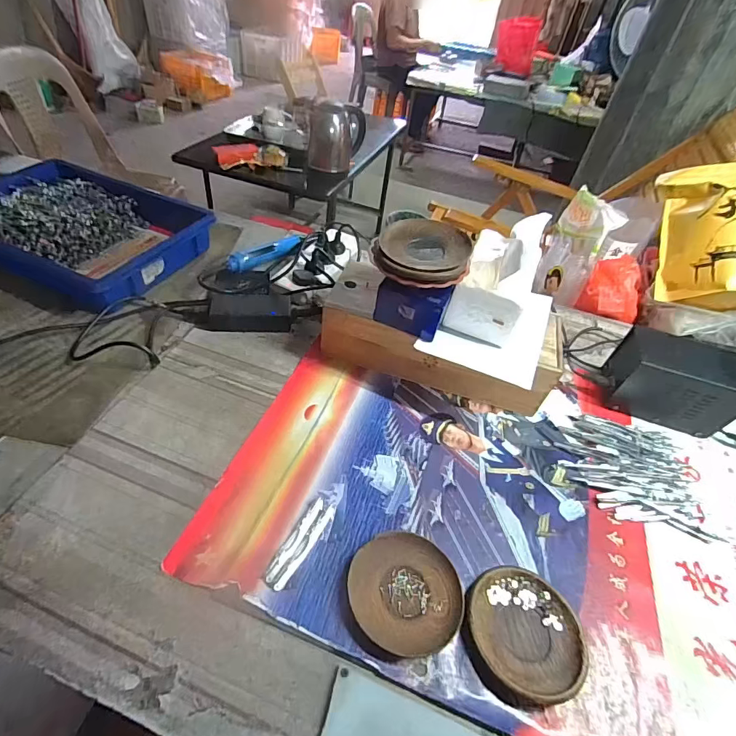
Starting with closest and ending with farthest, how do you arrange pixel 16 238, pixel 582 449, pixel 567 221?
pixel 582 449, pixel 16 238, pixel 567 221

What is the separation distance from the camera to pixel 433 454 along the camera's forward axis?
0.567m

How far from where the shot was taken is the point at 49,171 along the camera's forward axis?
84.7cm

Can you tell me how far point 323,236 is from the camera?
79.3 centimetres

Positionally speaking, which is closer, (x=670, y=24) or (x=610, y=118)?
(x=670, y=24)

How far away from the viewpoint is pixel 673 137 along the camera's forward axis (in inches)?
54.34

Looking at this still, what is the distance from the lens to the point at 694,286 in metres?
0.799

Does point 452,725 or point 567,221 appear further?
point 567,221

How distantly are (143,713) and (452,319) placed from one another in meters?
0.527

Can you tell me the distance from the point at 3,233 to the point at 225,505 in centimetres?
62.0

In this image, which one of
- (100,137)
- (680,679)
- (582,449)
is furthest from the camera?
(100,137)

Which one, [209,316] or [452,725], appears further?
[209,316]

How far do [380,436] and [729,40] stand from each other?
1.522m

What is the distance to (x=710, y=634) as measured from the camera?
454mm

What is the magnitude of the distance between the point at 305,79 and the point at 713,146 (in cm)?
202.5

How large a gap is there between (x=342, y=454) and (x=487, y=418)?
227 mm

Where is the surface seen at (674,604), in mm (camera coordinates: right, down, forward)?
(331, 257, 470)

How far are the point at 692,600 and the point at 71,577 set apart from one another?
2.151ft

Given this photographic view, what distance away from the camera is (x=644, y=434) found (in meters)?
0.627

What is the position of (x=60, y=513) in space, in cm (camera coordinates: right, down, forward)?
(-33.5, 15.8, 43.8)

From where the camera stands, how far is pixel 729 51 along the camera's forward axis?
1.227m

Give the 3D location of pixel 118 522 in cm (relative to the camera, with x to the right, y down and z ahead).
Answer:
(-27.3, 16.9, 44.4)

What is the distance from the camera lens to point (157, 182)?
1484mm
